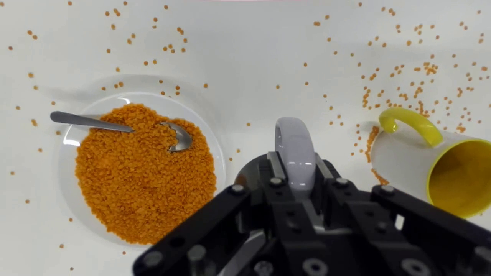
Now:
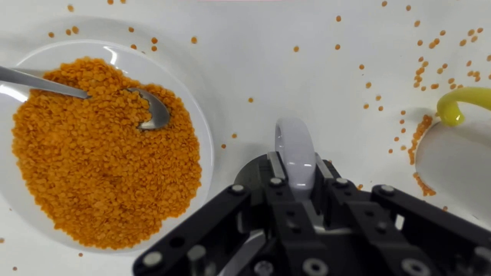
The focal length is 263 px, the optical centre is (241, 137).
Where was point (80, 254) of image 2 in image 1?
[124, 252]
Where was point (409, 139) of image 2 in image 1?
[364, 144]
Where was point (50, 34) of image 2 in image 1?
[103, 88]
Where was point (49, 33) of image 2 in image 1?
[102, 87]
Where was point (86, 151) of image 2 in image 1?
[130, 171]
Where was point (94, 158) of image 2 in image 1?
[136, 175]
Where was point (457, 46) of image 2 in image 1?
[389, 77]
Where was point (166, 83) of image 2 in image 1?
[187, 117]
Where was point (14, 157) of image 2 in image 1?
[76, 179]
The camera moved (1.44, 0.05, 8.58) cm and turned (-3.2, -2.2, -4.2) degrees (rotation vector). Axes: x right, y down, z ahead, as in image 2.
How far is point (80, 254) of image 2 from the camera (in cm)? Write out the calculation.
In image 1: (124, 252)
Lens distortion: small
With the camera's turn undone = (124, 252) rotated by (3.2, 2.2, 4.2) degrees = (131, 225)
Parallax in x = 131 − 80 = 51 px
Pixels from centre = 131 − 241 = -110 px
Depth = (focal length × move right − pixels from centre × move ahead) / parallax = (263 × 1.44 − (-110) × 8.58) / 51 = (378.72 − (-943.8)) / 51 = 1322.52 / 51 = 25.9 cm
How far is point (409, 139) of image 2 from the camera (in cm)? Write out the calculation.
In image 1: (364, 144)
Lens distortion: small
With the camera's turn undone = (364, 144) rotated by (3.2, 2.2, 4.2) degrees = (376, 139)
Parallax in x = 376 − 409 = -33 px
Pixels from centre = 376 − 241 = 135 px
Depth = (focal length × move right − pixels from centre × move ahead) / parallax = (263 × 1.44 − 135 × 8.58) / (-33) = (378.72 − 1158.3) / (-33) = -779.58 / (-33) = 23.6 cm
